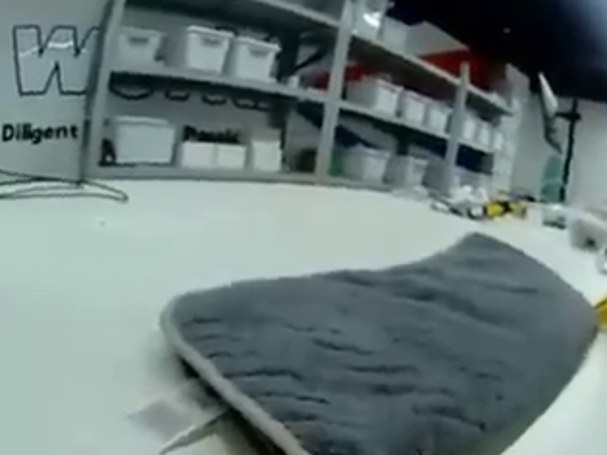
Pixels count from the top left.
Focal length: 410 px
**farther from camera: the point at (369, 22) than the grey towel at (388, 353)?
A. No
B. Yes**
B.

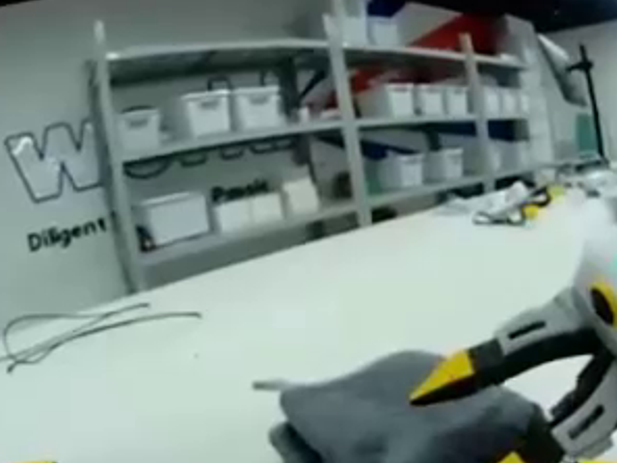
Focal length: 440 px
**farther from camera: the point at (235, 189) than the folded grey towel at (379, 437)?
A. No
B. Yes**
B.

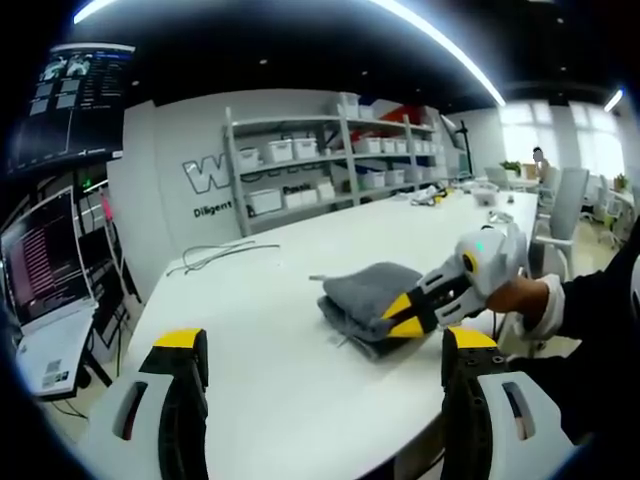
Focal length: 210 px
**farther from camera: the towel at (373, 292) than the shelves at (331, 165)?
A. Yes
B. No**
B.

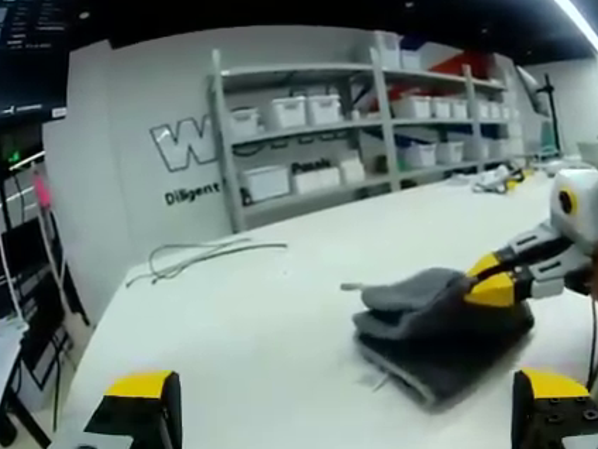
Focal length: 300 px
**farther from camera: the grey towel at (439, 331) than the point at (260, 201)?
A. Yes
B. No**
B.

